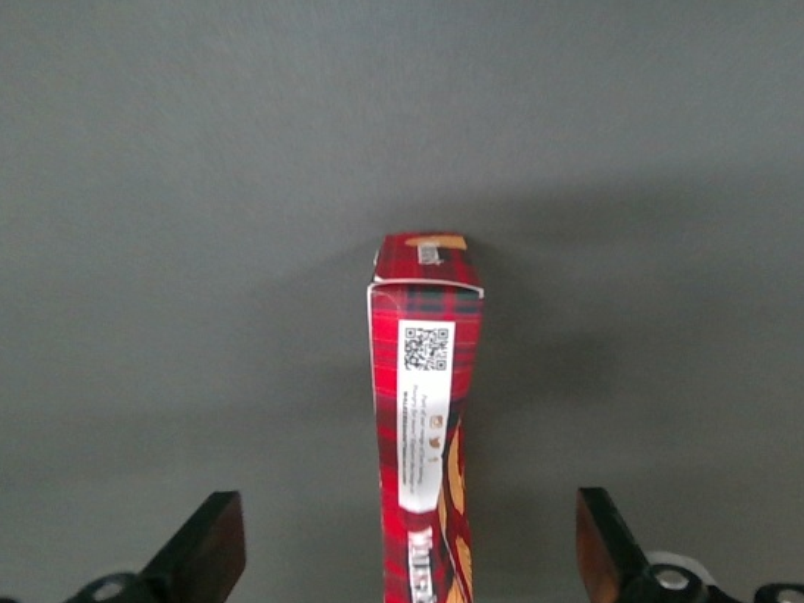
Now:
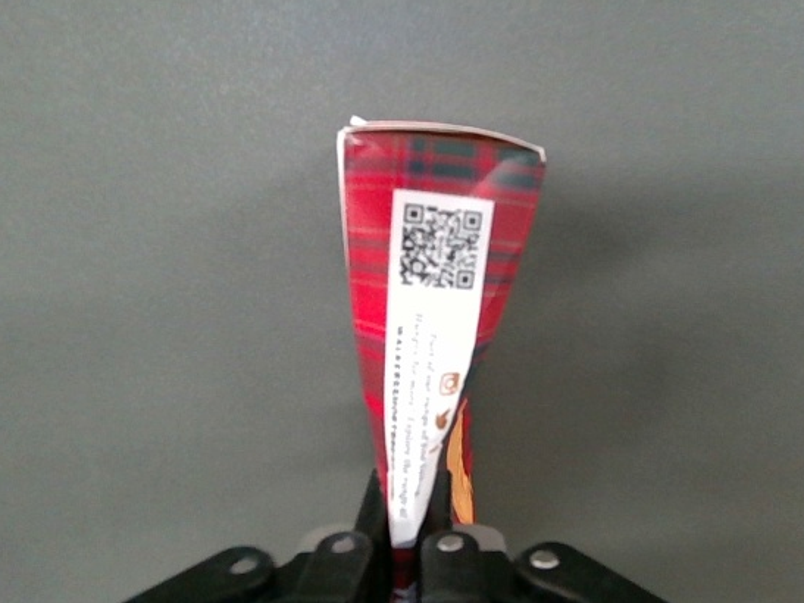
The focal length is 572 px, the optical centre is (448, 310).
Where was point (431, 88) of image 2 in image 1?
[450, 197]
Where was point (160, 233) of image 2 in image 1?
[246, 292]
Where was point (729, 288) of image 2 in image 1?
[662, 343]
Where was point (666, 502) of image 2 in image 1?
[614, 498]
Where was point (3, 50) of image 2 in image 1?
[144, 162]
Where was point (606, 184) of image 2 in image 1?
[574, 267]
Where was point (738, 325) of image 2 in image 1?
[668, 369]
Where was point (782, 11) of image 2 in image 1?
[700, 153]
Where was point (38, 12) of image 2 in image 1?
[172, 137]
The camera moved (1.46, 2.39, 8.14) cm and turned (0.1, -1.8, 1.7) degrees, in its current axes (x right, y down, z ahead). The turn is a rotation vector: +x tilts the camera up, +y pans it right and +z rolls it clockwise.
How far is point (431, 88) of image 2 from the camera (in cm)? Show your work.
Same point in image 1: (450, 197)
Lens distortion: small
Corrected for the turn = (450, 197) rotated by (-0.1, 1.8, -1.7) degrees = (465, 198)
Shift in y = 198 - 88 = 110 px
Pixels from centre = 198 - 310 = -112 px
Depth = (focal length * move down - pixels from centre * move ahead) / shift = (572 * 2.39 - (-112) * 8.14) / 110 = (1367.08 - (-911.68)) / 110 = 2278.76 / 110 = 20.7 cm
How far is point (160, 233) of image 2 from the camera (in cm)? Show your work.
Same point in image 1: (246, 292)
Lens distortion: small
Corrected for the turn = (246, 292) rotated by (-0.1, 1.8, -1.7) degrees = (266, 299)
Shift in x = 266 - 160 = 106 px
Pixels from centre = 266 - 448 = -182 px
Depth = (focal length * move right - pixels from centre * move ahead) / shift = (572 * 1.46 - (-182) * 8.14) / 106 = (835.12 - (-1481.48)) / 106 = 2316.6 / 106 = 21.9 cm
